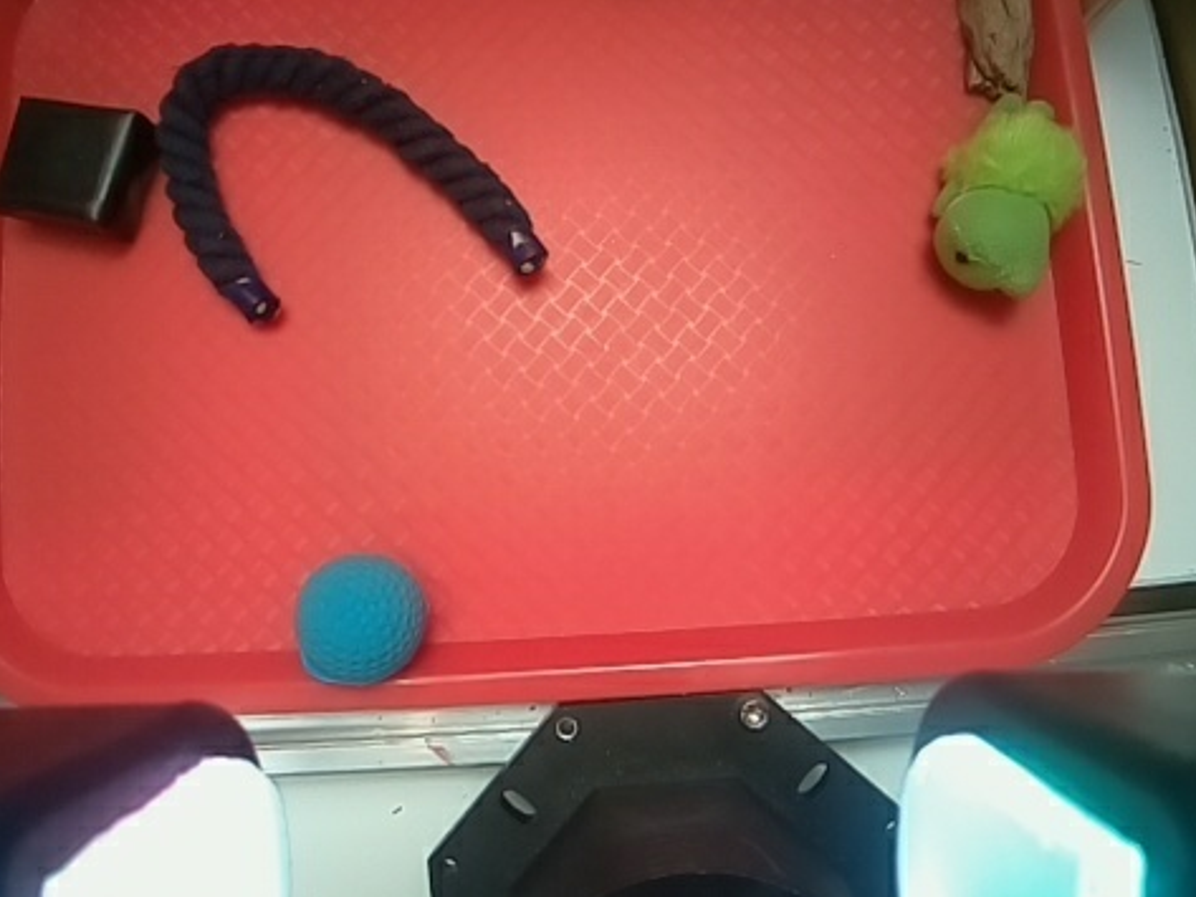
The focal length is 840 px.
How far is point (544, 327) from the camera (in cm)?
28.5
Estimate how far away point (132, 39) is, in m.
0.29
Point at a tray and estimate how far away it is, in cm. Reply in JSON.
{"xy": [807, 493], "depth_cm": 28.0}
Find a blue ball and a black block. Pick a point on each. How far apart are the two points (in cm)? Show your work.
Blue ball: pixel (357, 617), depth ≈ 25.3 cm
Black block: pixel (69, 168), depth ≈ 27.6 cm
Difference across the image ≈ 18.2 cm
Depth difference = 27.6 - 25.3 = 2.3 cm
Distance = √(difference across the image² + depth difference²) = √(18.2² + 2.3²) = 18.3 cm
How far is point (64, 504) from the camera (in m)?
0.28
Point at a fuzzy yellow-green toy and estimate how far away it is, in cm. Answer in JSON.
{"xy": [1007, 198], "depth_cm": 26.4}
